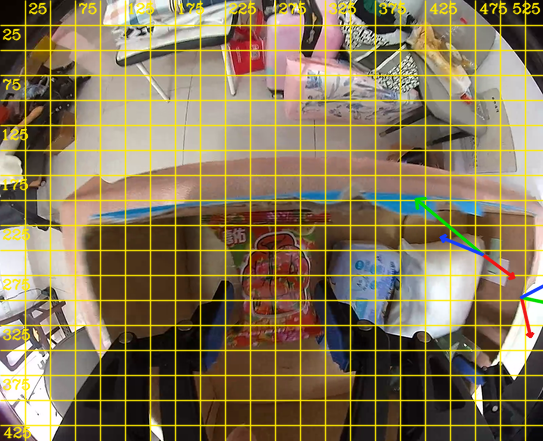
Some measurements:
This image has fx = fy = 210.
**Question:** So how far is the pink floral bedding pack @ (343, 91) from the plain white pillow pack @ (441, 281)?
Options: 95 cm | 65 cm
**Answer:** 65 cm

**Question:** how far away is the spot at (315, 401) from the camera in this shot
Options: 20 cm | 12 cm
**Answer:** 20 cm

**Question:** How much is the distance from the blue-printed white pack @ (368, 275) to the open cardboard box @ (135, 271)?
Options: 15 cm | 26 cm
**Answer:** 15 cm

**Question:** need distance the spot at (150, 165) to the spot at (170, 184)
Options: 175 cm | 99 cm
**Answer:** 99 cm

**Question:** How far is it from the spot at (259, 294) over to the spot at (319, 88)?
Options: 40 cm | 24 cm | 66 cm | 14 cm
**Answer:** 66 cm

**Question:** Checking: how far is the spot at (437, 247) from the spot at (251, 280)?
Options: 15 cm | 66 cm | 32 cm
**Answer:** 15 cm

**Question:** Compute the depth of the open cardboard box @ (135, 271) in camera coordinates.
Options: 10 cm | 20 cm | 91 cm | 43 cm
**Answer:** 10 cm

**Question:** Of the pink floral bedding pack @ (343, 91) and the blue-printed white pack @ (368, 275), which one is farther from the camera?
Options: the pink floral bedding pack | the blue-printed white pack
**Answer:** the pink floral bedding pack

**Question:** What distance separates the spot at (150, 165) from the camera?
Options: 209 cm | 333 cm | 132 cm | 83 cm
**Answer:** 83 cm

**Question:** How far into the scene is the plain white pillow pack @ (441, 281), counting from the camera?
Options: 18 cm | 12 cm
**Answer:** 12 cm

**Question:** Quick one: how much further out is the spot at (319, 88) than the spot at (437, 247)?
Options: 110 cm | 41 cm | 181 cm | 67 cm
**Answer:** 41 cm

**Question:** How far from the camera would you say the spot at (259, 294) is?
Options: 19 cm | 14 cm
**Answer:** 14 cm

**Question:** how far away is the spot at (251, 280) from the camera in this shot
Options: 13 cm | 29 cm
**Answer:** 13 cm

